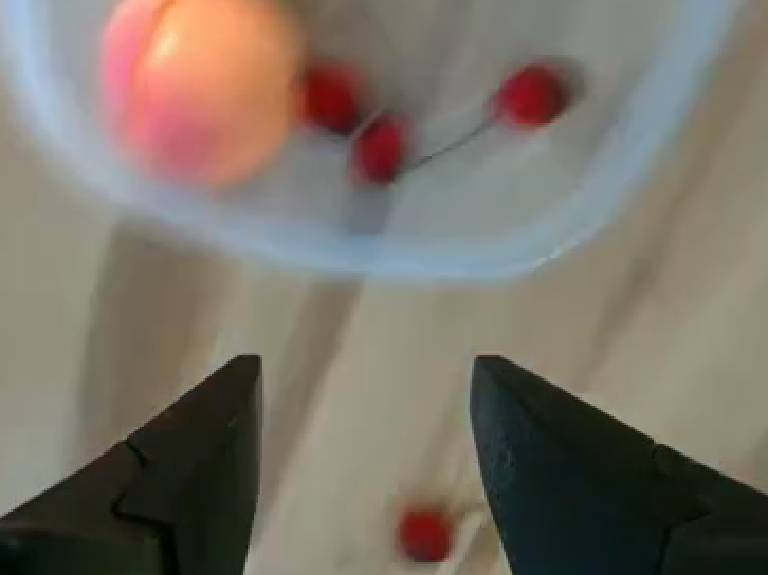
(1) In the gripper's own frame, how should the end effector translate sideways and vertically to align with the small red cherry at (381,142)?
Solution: Right: 0.009 metres, up: 0.020 metres.
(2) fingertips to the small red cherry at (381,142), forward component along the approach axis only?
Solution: 0.119 metres.
